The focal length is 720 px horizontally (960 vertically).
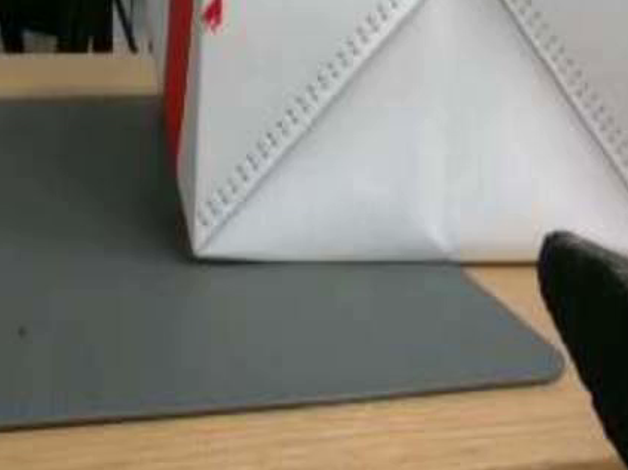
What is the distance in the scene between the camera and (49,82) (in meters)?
0.590

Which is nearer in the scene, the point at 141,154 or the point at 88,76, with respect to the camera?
the point at 141,154

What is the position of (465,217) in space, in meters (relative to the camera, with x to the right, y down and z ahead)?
(0.055, -0.005, 0.288)

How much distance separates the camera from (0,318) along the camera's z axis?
219mm

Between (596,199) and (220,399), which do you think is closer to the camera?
(220,399)

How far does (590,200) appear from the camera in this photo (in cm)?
29.7

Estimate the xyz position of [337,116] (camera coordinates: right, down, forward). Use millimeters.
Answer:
(7, -33, 269)

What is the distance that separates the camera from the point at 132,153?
0.400m

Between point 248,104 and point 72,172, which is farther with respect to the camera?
point 72,172

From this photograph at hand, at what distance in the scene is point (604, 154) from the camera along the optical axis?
11.60 inches

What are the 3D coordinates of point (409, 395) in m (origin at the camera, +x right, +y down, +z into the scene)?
(0.025, 0.033, 0.206)

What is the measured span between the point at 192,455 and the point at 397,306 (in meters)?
0.100

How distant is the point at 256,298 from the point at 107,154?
7.26 inches

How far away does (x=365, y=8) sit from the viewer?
0.264 metres

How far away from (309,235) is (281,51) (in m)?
0.053

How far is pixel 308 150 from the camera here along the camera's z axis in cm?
26.9

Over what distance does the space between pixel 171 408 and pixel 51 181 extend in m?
0.193

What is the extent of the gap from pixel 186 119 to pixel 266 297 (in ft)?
0.211

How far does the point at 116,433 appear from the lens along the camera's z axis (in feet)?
0.577

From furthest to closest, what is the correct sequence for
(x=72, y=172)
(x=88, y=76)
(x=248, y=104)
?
(x=88, y=76) > (x=72, y=172) > (x=248, y=104)

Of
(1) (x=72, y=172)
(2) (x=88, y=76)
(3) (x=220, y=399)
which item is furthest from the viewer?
(2) (x=88, y=76)

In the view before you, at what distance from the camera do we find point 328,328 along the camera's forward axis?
0.235 metres

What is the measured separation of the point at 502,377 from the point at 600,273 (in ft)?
0.352
